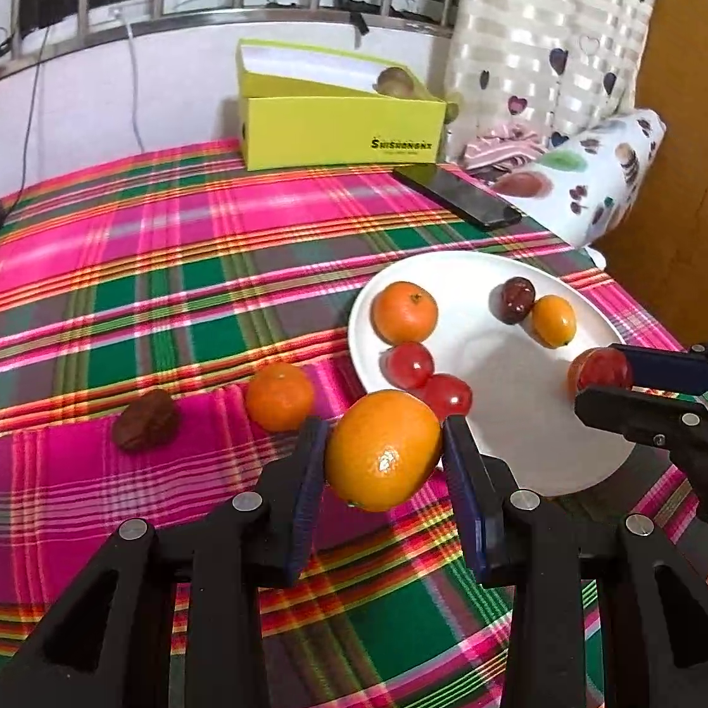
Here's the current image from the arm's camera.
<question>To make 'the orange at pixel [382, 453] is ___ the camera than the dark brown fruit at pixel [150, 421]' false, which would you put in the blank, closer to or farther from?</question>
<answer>farther from</answer>
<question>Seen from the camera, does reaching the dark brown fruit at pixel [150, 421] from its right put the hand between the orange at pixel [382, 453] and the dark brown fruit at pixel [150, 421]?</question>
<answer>yes</answer>
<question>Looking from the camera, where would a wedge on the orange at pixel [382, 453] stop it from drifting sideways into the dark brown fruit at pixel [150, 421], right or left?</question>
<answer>left</answer>
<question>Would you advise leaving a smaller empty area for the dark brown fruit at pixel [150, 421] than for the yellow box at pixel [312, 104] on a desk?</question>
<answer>yes</answer>
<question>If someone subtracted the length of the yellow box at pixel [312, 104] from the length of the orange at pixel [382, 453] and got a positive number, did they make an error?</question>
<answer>yes</answer>
